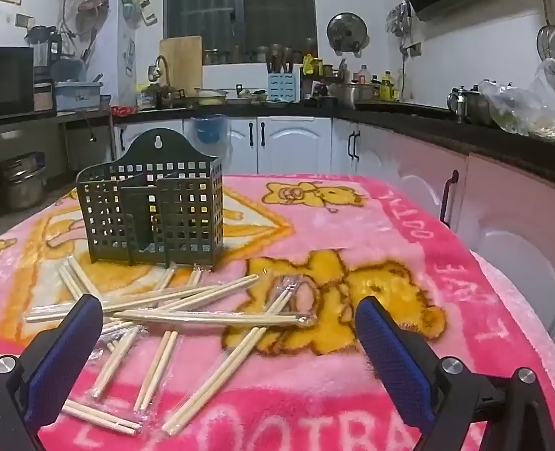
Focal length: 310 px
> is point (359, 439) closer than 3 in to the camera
Nope
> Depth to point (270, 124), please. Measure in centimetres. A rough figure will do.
163 cm or so.
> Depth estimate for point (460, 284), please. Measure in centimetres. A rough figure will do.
Point (460, 284) sits about 33 cm away.
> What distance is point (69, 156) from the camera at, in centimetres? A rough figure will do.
That's 162 cm.
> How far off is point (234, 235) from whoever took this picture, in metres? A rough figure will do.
Maybe 0.45 m.
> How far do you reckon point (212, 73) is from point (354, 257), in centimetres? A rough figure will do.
Looks like 206 cm.
